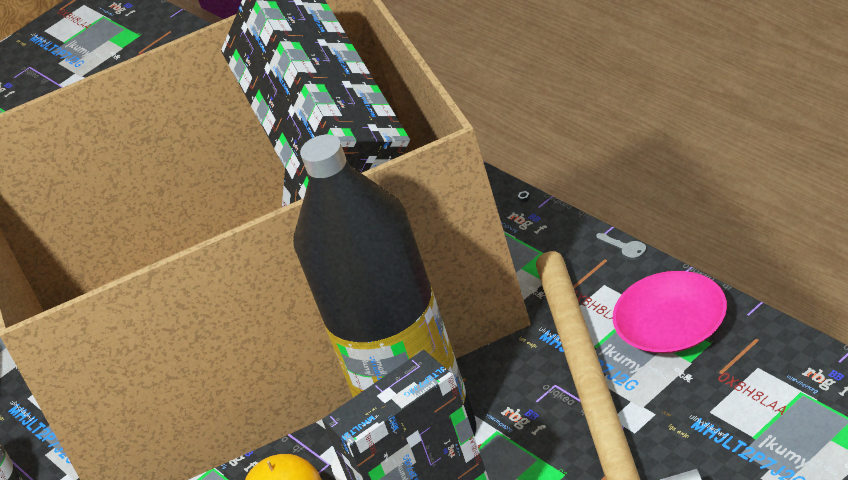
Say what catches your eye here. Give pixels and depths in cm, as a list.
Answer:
- bottle (366,272): 133.1 cm
- key (627,249): 160.9 cm

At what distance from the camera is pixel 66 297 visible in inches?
68.89

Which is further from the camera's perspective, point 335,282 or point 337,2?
point 337,2

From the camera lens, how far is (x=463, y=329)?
154.9 centimetres

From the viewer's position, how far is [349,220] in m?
1.32

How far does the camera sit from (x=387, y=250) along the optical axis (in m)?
1.33

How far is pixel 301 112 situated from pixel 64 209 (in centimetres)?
32.2

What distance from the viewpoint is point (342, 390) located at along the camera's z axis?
5.051ft

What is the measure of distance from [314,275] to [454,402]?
0.14 metres

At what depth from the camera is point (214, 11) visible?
140.51 inches

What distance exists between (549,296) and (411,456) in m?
0.30

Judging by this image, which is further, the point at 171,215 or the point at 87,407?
the point at 171,215

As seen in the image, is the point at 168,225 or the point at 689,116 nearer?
the point at 168,225

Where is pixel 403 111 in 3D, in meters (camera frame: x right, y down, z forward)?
(-0.019, -0.122, 1.721)

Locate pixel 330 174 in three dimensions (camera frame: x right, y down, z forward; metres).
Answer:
(-0.067, -0.047, 1.307)

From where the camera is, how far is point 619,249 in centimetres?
161.7

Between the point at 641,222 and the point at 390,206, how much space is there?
1.52 m

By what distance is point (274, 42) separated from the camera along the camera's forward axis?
1.52 m
